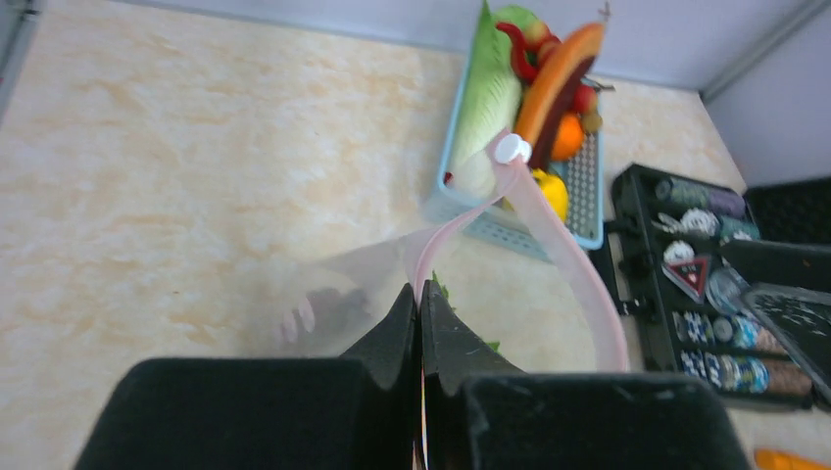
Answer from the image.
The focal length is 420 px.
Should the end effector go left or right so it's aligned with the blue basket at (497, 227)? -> It's right for the blue basket at (497, 227).
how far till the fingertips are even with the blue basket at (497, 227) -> Around 26 cm forward.
